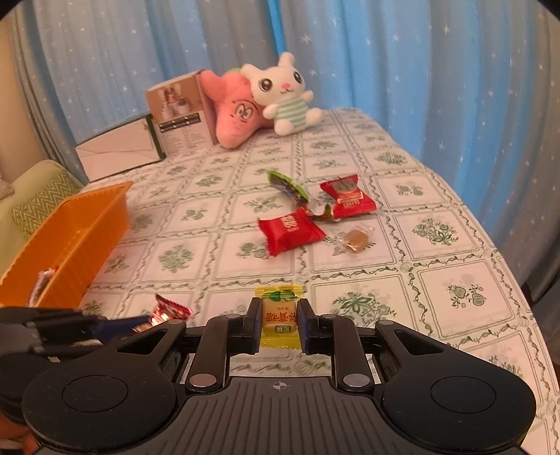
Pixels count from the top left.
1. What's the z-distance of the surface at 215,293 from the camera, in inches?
10 inches.
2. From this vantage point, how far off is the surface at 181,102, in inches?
20 inches.
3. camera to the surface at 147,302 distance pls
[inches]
10 inches.
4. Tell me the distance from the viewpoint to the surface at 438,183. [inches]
13 inches.
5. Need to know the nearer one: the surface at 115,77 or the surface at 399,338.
The surface at 399,338.
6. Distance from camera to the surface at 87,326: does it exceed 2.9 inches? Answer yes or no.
Yes.
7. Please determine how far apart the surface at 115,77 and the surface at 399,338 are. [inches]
47 inches.
